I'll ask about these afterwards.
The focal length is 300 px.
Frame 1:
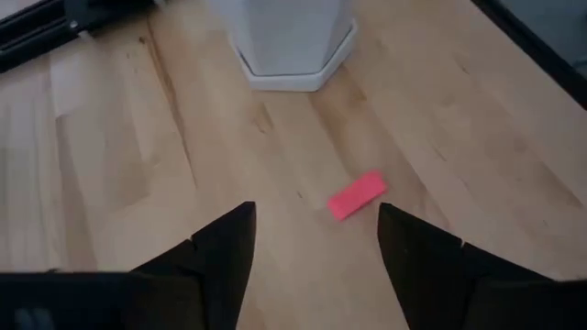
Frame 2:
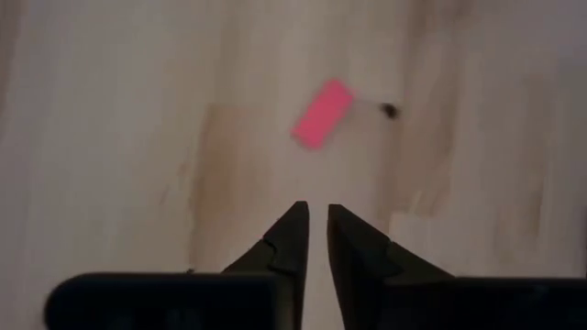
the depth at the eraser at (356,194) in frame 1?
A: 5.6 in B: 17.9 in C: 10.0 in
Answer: C
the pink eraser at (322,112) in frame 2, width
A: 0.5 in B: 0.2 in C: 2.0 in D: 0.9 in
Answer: D
